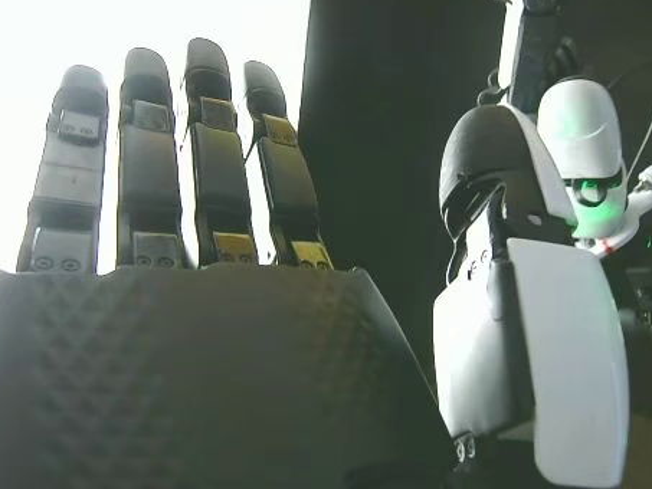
Prompt: What's the distance between the surface at x=220, y=25 and the surface at x=17, y=20 (inches)? Tell me briefly.
Response: Estimated: 8.0 in.

Prompt: How far is the surface at x=7, y=58 from where the picture was taken (inches)? Tell me briefly.
Response: Maybe 12.3 in.

Prompt: Depth check: which is nearer the camera, the surface at x=17, y=20 or the surface at x=220, y=25? Tell me briefly.
Response: The surface at x=17, y=20 is in front.

Prompt: Report the depth value at the surface at x=20, y=16. Give it in inches. Tell me briefly.
Response: Around 12.3 in.

Prompt: Distance of the surface at x=20, y=16 relative to the surface at x=7, y=58 (inches)? Tell me briefly.
Response: ~1.3 in

